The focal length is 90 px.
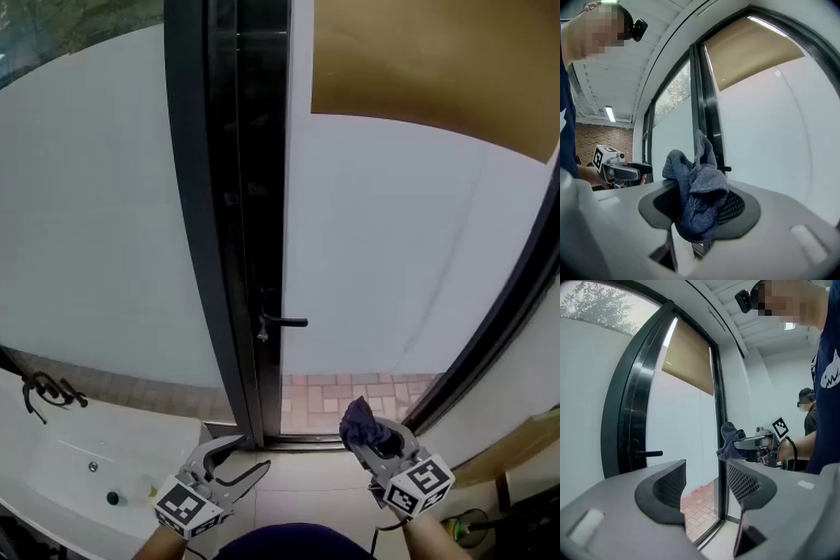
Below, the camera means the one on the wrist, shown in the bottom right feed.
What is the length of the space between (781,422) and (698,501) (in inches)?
32.85

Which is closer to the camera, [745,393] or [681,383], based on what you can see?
[681,383]

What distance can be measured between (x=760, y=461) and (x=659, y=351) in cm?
78.4

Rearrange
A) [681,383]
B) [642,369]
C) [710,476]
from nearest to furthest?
[642,369] < [681,383] < [710,476]

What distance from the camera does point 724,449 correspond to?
268 mm

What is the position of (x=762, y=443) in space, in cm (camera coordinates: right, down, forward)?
(18.9, 7.2, 22.0)

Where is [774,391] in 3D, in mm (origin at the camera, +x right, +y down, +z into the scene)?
(1147, -453, 1026)

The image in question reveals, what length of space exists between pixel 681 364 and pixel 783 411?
4.707 ft

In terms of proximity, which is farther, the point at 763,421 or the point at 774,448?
the point at 763,421

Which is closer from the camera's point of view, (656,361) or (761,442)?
(761,442)

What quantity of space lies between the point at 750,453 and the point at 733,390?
837 millimetres

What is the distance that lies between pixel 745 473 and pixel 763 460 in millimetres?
236

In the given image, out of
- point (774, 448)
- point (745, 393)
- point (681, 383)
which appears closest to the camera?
point (774, 448)

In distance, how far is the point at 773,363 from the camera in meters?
1.042

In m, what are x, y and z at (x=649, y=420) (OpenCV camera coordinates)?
(-0.259, 0.004, 0.410)

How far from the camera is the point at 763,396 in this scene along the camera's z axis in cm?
109.3

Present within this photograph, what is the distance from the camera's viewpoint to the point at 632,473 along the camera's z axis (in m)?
0.062

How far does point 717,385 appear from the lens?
0.974 m

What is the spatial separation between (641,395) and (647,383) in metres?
0.077

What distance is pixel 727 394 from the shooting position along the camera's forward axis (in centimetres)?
95.8

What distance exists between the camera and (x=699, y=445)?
670 mm

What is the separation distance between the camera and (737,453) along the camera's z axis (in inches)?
9.58

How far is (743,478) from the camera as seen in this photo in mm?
74
